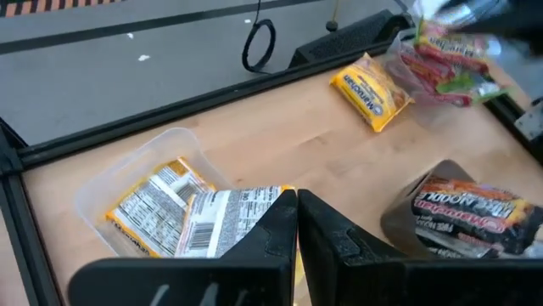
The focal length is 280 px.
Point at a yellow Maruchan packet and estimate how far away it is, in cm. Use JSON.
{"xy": [365, 83], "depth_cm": 51.1}
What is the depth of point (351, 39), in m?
1.061
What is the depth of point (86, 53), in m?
1.376
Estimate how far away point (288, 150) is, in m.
0.441
